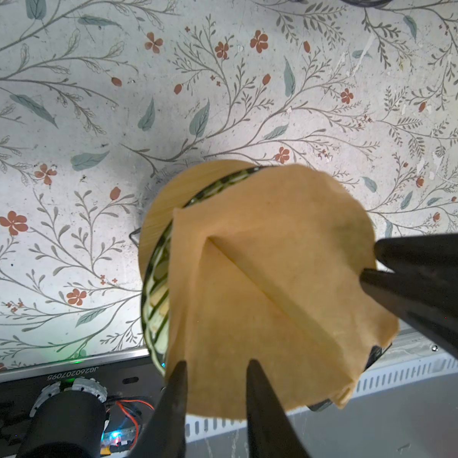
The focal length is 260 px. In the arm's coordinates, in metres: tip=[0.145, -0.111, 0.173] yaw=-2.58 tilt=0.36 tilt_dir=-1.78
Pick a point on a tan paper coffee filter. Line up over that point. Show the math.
Tan paper coffee filter: at (265, 277)
Spot straight below the gripper: (202, 344)
Offset right in the picture ≈ 0.039 m
Offset up in the picture ≈ 0.017 m
Picture right, in the arm's axes = (cos(yaw), sin(yaw)) = (cos(-2.58), sin(-2.58)) = (-0.846, -0.533)
Picture up, in the arm's axes = (-sin(yaw), cos(yaw)) = (0.533, -0.846)
Move = offset right × picture right + offset up × picture up = 0.039 × (-0.846, -0.533) + 0.017 × (0.533, -0.846) = (-0.024, -0.035) m
Goal = tip + move = (0.145, -0.111) + (-0.024, -0.035) = (0.121, -0.146) m
Length of the move = √((-0.024)² + (-0.035)²) = 0.042 m
Already lined up (within 0.02 m)? 0.042 ≥ 0.02, so no
